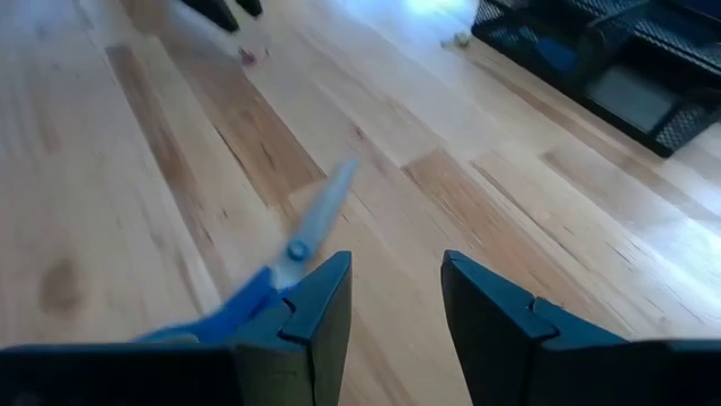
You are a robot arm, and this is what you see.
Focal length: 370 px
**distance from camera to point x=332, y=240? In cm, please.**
~21 centimetres

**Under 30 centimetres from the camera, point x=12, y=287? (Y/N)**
Y

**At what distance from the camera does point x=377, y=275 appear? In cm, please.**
~20 centimetres

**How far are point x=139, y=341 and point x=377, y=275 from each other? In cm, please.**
~12 centimetres

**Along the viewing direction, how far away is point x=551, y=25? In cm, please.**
~35 centimetres

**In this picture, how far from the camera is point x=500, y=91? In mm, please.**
~304 millimetres

